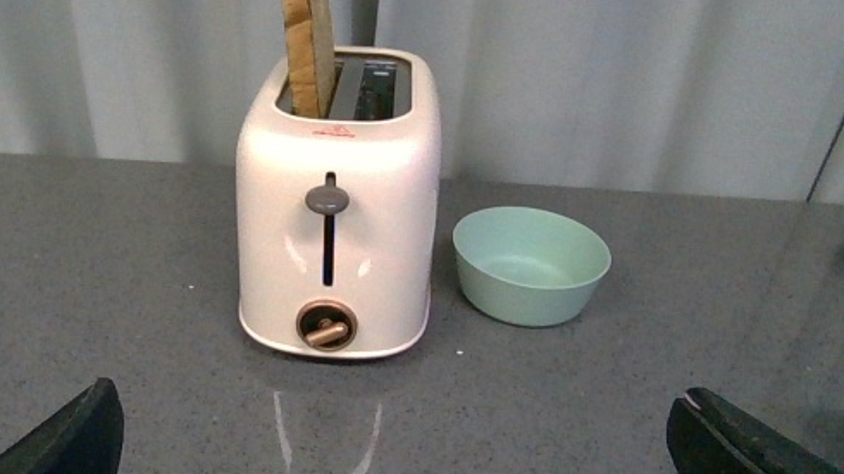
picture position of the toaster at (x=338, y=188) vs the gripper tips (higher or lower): higher
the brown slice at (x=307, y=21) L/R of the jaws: left
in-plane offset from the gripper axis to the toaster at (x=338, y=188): 0.3 centimeters left, then 8.6 centimeters down
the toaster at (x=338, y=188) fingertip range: 28.8 centimeters
